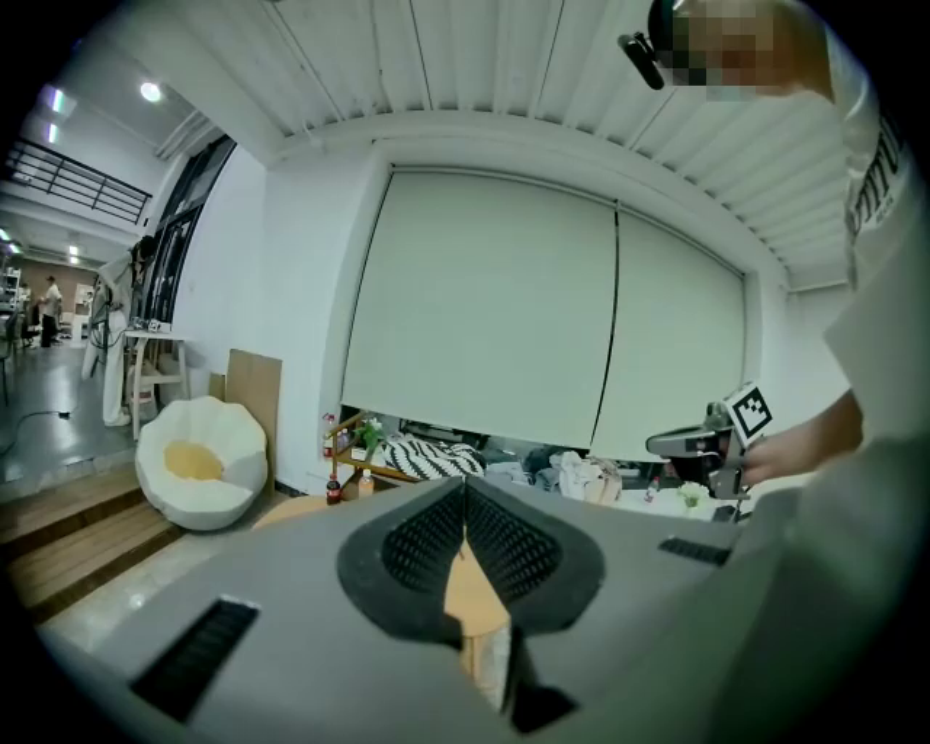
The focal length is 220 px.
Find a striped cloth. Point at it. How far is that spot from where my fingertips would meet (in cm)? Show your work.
Where the fingertips would meet: at (480, 474), depth: about 11.0 cm
Striped cloth: at (417, 458), depth: about 92.2 cm
Forward = object depth - fingertip depth = 92.2 - 11.0 = 81.2 cm
Right of the fingertips: about -21.9 cm
Down from the fingertips: about 32.3 cm
Distance = sqrt(forward^2 + right^2 + down^2) = sqrt(81.2^2 + (-21.9)^2 + 32.3^2) = 90.1 cm
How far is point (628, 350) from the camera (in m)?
1.33
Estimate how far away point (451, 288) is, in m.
1.34
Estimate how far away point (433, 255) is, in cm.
133.7
